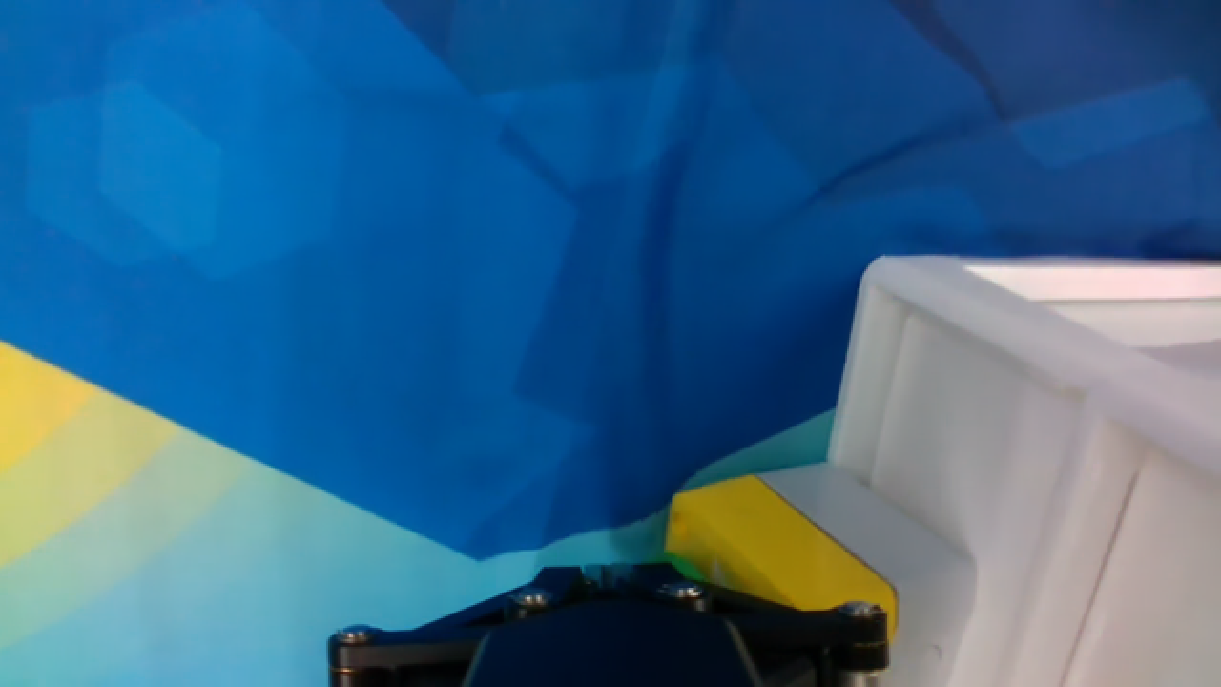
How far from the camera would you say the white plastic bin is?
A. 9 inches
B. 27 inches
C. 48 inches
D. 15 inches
A
